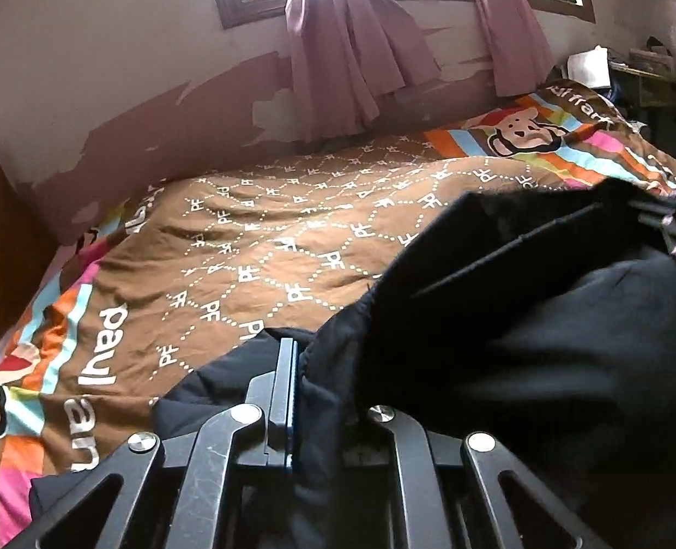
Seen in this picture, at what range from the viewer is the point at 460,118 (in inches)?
40.27

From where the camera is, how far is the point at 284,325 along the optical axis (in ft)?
1.136

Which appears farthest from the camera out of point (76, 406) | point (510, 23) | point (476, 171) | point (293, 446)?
point (510, 23)

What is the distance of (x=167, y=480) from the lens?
0.198 ft

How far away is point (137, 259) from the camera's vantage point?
0.549 metres

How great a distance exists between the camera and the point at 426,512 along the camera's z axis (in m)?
0.051

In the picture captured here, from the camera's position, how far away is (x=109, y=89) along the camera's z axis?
686 mm

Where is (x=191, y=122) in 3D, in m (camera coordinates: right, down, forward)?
(-0.414, -0.439, 0.827)

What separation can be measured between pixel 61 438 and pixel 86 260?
1.457ft

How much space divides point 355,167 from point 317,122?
22.7 cm

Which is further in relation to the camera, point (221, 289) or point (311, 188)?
point (311, 188)

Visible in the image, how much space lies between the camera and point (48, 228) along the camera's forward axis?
0.815 m

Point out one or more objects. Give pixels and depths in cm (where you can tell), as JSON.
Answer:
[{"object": "bedspread", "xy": [280, 242], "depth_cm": 46.3}, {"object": "jacket", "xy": [547, 330]}]

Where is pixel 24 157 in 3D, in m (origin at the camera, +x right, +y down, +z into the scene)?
(-0.989, -0.367, 0.665)

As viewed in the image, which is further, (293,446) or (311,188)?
(311,188)

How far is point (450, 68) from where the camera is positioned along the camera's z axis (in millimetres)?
936

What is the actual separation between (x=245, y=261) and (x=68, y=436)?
1.118 ft

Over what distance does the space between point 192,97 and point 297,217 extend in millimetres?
565
